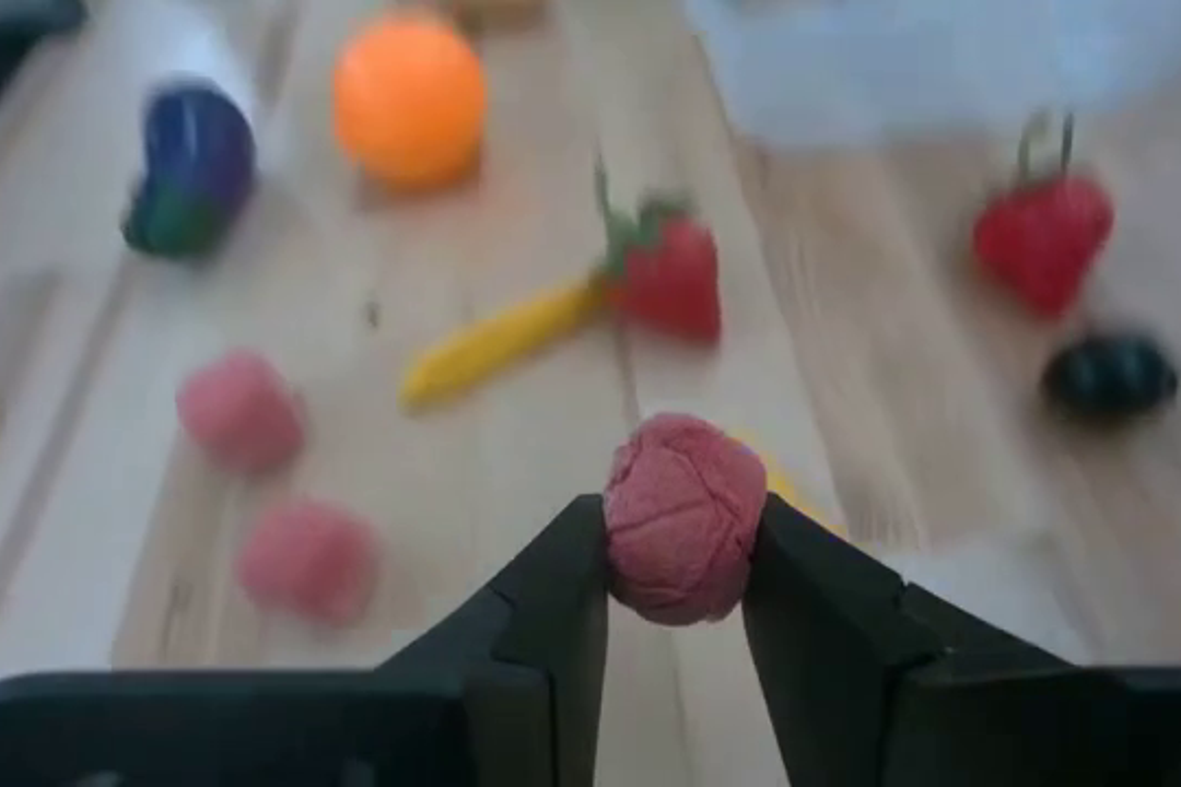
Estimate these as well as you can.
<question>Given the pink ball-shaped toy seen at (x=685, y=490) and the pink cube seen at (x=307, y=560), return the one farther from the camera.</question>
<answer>the pink cube</answer>
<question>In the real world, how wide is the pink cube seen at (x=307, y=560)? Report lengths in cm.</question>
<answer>3.0 centimeters</answer>
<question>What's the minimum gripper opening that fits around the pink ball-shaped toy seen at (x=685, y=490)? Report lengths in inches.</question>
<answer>0.8 inches</answer>
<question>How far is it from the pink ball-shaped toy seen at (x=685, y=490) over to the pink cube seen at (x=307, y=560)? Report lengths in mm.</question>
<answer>97 millimeters</answer>
